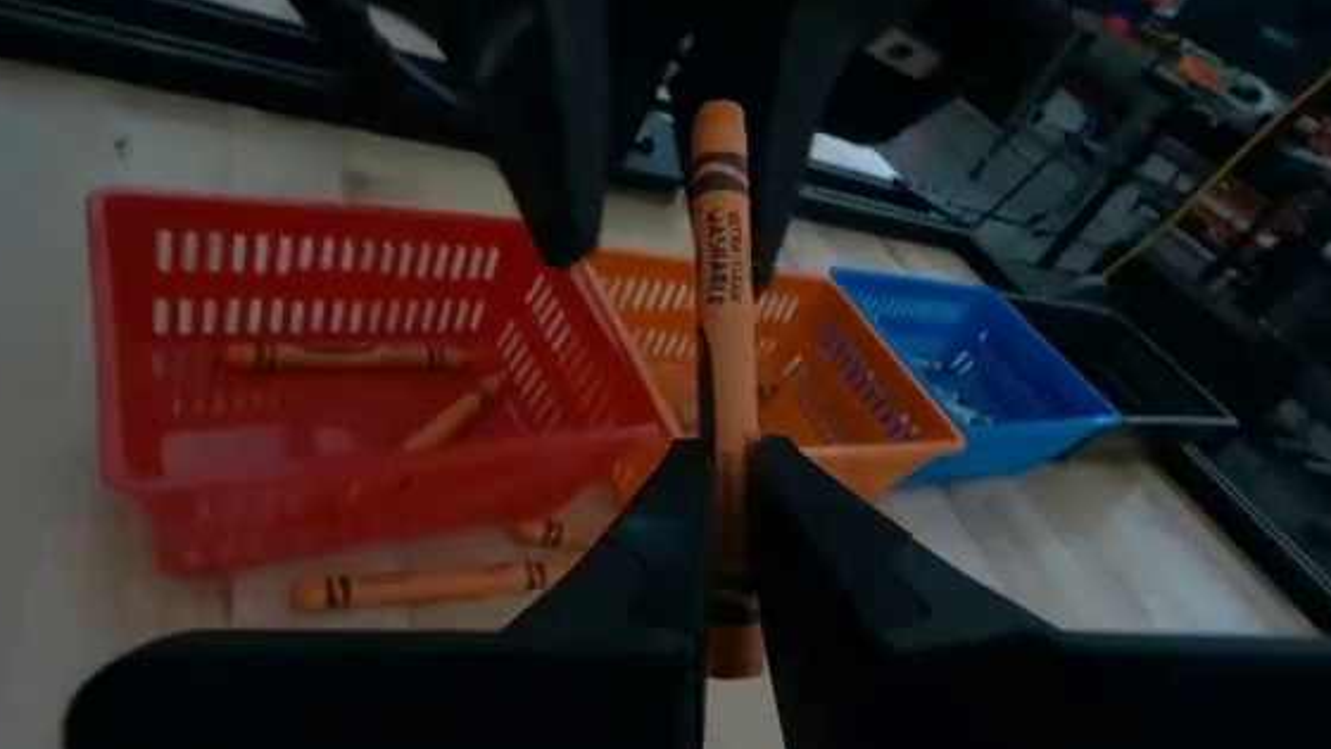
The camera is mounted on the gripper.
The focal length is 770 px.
Operator: depth of the red basket seen at [338, 262]
(Unit: meters) Reply in plain English.
Robot: I'd estimate 0.275 meters.
Operator: Depth estimate for the orange basket seen at [844, 400], please. (Unit: meters) Reply in plain English.
Robot: The depth is 0.376 meters.
Operator: Quick one: is the red basket seen at [338, 262] under 0.06 meters wide? (yes/no)
Robot: No.
Operator: Find the distance between the orange crayon seen at [248, 355] and the camera. (Unit: meters) Reply in plain English.
Robot: Around 0.262 meters.
